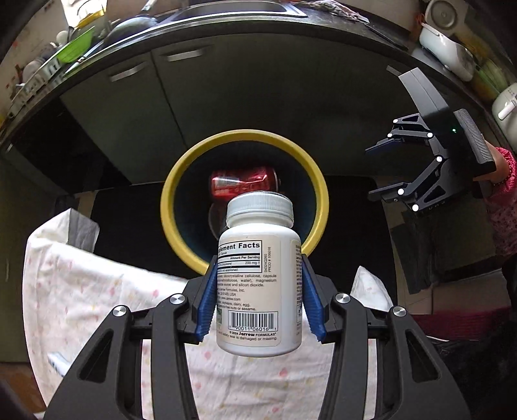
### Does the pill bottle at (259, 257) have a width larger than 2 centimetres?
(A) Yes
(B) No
A

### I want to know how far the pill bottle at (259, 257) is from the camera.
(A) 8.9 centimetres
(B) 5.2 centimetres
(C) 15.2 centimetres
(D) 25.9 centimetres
A

